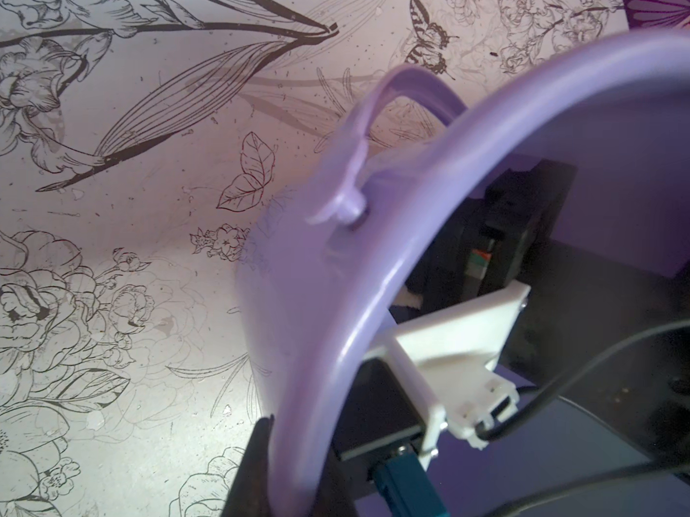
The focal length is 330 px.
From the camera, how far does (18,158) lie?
0.596 feet

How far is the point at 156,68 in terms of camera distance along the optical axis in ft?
0.74

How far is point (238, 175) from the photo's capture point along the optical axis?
0.25m

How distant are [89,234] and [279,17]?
22.7cm

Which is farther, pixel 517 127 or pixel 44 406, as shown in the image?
pixel 44 406

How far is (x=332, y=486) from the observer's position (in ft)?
0.23

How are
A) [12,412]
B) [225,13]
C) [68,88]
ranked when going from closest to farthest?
[12,412] < [68,88] < [225,13]

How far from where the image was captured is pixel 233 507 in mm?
64

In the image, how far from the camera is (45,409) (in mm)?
183

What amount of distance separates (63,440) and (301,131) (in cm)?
27.3

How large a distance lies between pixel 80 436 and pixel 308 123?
0.28m

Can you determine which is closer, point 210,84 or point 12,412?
point 12,412

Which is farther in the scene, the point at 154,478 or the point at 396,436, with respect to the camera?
the point at 154,478

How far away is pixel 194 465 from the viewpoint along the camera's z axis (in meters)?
0.23

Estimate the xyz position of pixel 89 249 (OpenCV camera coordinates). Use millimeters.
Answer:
(-175, -6, 199)

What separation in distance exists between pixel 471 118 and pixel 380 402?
7.4cm

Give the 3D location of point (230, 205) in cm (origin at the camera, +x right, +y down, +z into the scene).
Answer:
(-9.1, -3.9, 24.6)

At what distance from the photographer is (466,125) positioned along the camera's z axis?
0.217 ft

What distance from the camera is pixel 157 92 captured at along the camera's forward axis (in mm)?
224

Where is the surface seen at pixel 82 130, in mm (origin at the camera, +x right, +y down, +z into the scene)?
(-183, -84, 200)

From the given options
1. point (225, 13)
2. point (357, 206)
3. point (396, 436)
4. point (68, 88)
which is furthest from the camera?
point (225, 13)

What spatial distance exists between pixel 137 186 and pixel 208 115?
7.6 centimetres

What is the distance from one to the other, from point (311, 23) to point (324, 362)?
314 millimetres
